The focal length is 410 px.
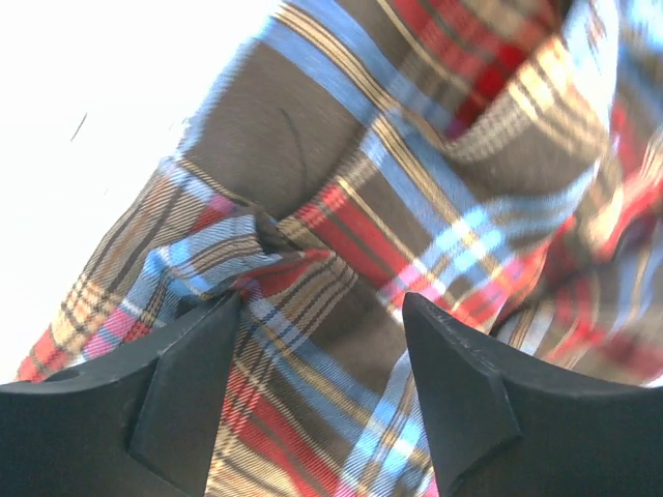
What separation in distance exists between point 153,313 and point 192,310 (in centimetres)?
1.2

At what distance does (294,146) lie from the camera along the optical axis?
133 millimetres

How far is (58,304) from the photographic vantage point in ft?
0.44

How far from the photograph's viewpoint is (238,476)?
0.468 feet

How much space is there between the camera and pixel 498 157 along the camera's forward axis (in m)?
0.14

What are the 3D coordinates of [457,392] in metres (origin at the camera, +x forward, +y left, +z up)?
(0.091, -0.030, -0.032)

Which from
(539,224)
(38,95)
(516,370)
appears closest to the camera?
(516,370)

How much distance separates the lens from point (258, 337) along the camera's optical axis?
137 millimetres

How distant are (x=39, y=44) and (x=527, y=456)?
0.15 m

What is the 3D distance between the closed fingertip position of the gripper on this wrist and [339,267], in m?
0.02

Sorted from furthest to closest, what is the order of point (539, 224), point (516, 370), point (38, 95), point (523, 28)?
point (539, 224) > point (523, 28) > point (38, 95) > point (516, 370)

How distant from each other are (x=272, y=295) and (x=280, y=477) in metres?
0.07

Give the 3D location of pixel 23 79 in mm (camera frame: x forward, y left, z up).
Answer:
(113, 84, 49)

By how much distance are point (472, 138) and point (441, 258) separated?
1.79 inches

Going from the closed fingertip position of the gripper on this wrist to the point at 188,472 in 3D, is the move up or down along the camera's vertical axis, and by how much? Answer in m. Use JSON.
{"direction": "down", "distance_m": 0.036}

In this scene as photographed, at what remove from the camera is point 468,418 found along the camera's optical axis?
0.08 m

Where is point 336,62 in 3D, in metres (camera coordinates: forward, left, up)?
(0.131, -0.004, 0.061)

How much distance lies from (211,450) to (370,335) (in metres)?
0.07

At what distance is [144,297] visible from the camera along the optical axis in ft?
0.40

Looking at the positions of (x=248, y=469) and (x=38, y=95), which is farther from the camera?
(x=248, y=469)

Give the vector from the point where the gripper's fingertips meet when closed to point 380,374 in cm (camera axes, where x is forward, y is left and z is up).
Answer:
(0.4, -2.3, -2.8)

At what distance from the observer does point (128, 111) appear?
12.3 centimetres

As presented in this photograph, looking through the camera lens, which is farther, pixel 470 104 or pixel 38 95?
pixel 470 104

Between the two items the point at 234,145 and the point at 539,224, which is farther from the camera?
the point at 539,224

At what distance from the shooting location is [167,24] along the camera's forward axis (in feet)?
0.39

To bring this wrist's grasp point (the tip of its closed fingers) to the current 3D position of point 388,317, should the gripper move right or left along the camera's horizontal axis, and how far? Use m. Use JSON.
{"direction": "right", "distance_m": 0.026}

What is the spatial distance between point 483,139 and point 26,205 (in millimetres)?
148
